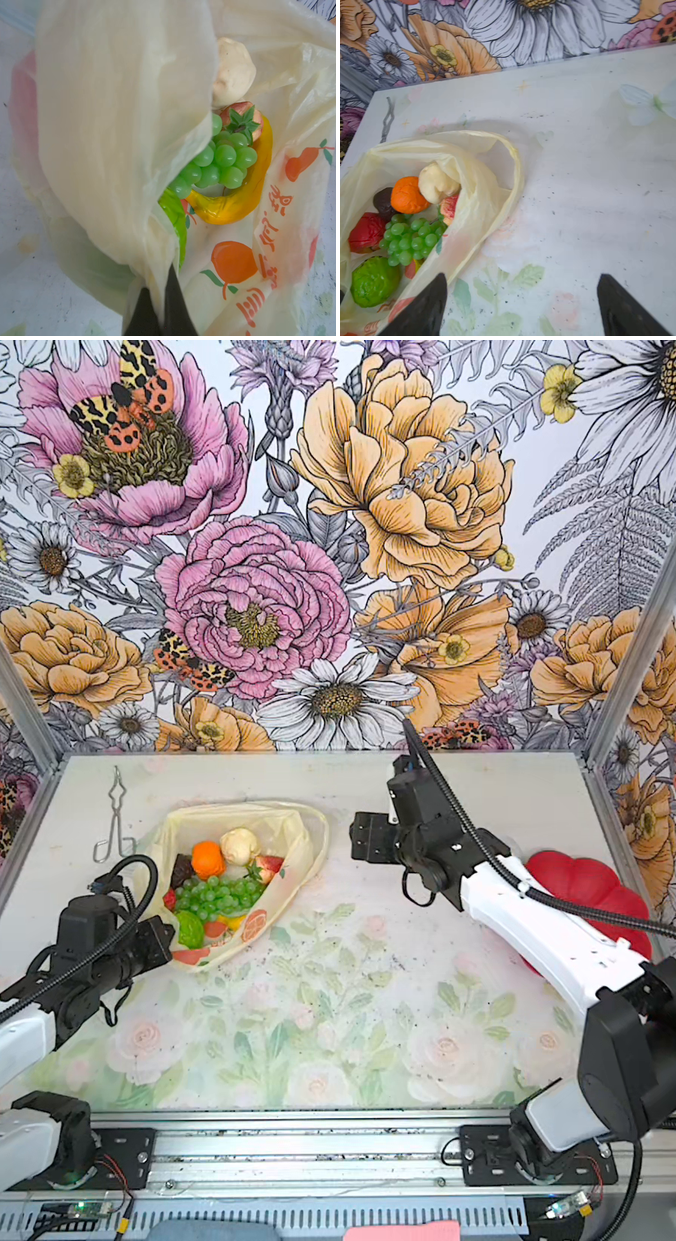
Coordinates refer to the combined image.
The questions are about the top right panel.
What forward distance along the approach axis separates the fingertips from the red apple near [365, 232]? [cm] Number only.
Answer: 21.4
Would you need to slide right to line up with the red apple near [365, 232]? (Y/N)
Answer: N
